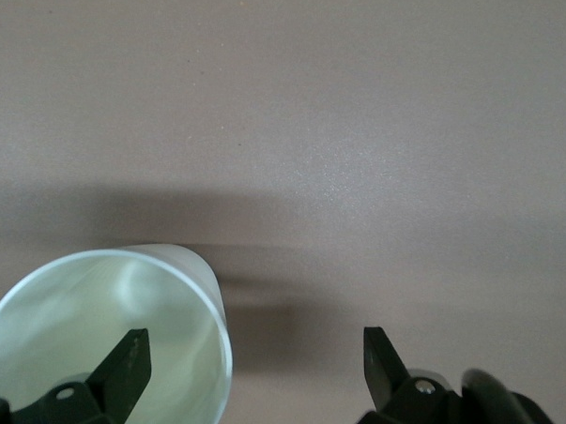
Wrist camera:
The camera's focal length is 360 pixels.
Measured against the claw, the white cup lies left.
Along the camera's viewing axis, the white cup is 138 mm out.
